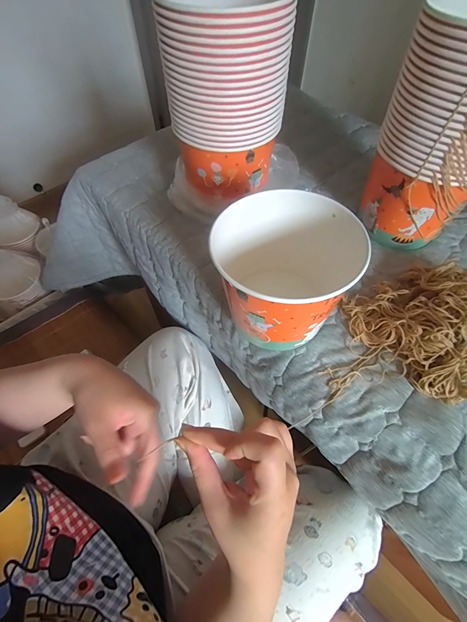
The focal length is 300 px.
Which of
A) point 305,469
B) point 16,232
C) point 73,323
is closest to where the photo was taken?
point 305,469

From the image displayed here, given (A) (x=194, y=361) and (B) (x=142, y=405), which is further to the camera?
(A) (x=194, y=361)

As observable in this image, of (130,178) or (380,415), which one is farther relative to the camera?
(130,178)

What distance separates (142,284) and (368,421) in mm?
891

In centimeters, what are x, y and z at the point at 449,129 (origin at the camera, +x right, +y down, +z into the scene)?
(23.9, -20.1, 33.1)

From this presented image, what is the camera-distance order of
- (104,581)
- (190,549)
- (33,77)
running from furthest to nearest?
(33,77), (190,549), (104,581)

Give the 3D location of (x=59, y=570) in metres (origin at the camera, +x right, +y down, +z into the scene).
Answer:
(-0.150, 0.224, 0.260)

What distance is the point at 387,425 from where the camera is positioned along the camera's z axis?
1.121 feet

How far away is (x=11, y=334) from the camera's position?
0.78 m

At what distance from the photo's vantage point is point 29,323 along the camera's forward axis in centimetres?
79.0

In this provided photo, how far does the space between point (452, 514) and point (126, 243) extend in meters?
0.62

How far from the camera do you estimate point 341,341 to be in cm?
39.5

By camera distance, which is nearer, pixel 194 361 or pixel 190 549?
pixel 190 549

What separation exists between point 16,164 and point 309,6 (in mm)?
1487

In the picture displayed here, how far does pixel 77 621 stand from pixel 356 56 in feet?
4.05

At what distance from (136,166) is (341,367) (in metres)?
0.53

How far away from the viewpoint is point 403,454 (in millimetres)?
330

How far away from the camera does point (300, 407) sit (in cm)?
40.5

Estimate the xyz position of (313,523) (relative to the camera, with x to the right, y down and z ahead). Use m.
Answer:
(0.112, 0.298, 0.421)

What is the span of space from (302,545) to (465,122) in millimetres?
550

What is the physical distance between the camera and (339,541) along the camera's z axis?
1.341 feet

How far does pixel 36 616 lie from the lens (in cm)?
22.4

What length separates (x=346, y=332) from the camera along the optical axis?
0.40 metres
